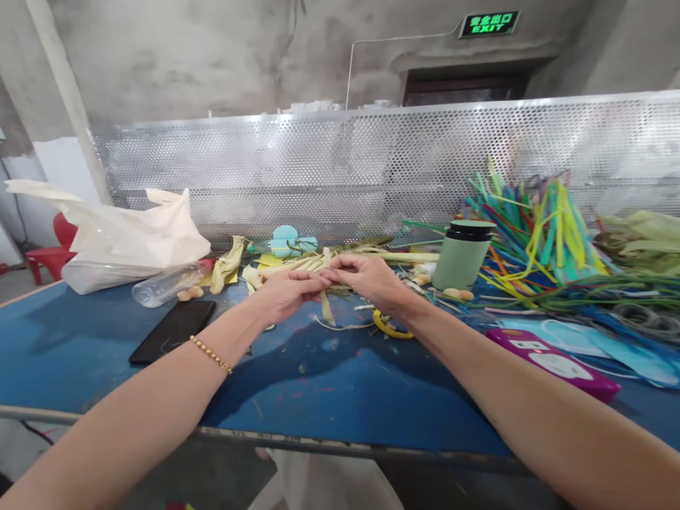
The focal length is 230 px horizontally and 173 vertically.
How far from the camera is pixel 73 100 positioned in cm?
127.5

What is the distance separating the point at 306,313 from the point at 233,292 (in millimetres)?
175

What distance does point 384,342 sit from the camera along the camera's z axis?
0.371 meters

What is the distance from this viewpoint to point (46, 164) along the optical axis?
144.0cm

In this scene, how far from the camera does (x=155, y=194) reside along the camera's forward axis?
32.1 cm

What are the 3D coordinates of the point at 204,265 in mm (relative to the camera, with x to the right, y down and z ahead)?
(-331, 35, 508)

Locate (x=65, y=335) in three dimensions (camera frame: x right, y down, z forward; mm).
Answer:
(-422, 172, 260)

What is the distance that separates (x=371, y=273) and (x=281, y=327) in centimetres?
18.7

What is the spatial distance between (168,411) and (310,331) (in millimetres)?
219

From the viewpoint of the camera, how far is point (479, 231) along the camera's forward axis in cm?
51.3

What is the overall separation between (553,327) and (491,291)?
0.524 ft

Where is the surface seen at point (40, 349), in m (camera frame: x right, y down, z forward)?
(-0.417, 0.182, 0.226)

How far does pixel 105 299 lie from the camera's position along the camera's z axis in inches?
14.59

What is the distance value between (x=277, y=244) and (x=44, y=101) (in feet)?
8.398

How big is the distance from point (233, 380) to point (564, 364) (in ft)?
1.205

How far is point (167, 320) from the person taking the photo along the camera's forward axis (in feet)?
1.140

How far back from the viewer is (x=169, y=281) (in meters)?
0.425

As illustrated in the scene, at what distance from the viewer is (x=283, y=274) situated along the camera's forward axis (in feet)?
1.064
